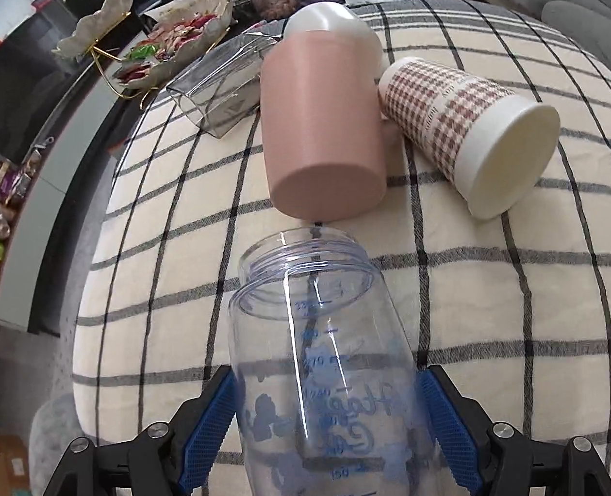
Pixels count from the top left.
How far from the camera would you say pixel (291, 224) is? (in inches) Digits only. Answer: 7
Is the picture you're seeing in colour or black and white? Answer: In colour
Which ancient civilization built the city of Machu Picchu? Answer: The Inca built Machu Picchu.
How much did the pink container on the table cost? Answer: Can't tell from the photo
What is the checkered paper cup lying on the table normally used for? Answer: Holding drinks
